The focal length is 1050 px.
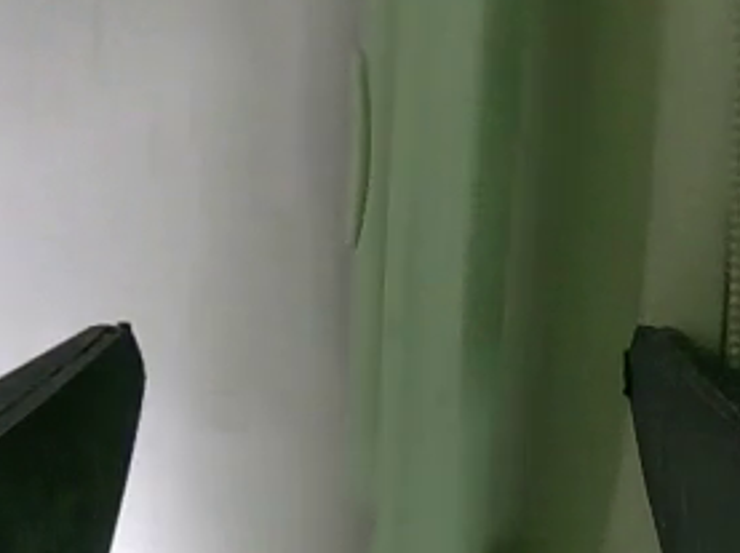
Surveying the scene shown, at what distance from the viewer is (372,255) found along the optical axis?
0.251 m

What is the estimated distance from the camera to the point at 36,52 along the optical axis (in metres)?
0.208

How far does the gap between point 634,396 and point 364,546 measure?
141mm

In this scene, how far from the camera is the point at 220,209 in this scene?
23.3 centimetres

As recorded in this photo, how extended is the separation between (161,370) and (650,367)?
0.426 ft

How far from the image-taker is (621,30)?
0.145 meters

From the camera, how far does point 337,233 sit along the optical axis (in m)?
0.247

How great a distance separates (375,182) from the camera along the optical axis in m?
0.244

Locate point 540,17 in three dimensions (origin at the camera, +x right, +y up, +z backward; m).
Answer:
(0.025, 0.038, -0.149)

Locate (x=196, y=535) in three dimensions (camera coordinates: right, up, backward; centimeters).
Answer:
(-4.1, -6.1, -25.3)

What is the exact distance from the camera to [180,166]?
0.226 m

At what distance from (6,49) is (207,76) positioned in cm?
4.0

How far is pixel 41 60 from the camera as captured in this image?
208mm

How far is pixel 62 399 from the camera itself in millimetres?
123

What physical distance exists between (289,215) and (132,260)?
0.120ft

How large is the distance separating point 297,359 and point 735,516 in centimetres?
15.8

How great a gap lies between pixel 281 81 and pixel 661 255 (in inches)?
4.39

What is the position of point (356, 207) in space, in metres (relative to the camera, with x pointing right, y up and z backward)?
(-0.003, 0.017, -0.246)
